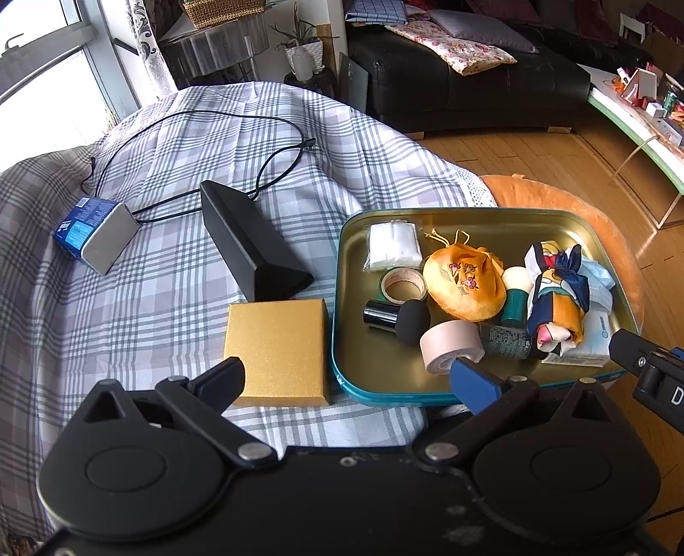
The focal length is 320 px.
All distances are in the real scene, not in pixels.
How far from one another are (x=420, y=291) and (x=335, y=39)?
3.767ft

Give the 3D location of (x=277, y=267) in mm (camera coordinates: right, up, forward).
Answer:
(-62, 12, 266)

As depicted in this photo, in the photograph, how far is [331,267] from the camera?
324mm

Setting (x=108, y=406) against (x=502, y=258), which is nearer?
(x=108, y=406)

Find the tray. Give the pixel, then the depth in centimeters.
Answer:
[504,222], 32.9 centimeters

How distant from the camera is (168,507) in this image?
0.131 feet

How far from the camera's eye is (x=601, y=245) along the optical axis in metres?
0.274

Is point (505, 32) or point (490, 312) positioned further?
point (505, 32)

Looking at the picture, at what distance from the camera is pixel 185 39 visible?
23.91 inches

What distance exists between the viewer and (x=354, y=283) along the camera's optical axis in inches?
12.15

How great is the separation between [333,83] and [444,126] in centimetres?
43.9

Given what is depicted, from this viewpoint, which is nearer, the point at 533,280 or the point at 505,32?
the point at 533,280

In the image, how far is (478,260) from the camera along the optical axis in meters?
0.262

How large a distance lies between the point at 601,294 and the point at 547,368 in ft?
0.295

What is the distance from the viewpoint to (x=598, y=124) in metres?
1.129

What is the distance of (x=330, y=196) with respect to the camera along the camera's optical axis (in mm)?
392

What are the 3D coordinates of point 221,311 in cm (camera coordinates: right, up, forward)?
(-13.0, -2.9, 30.2)

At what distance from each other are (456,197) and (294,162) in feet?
0.741
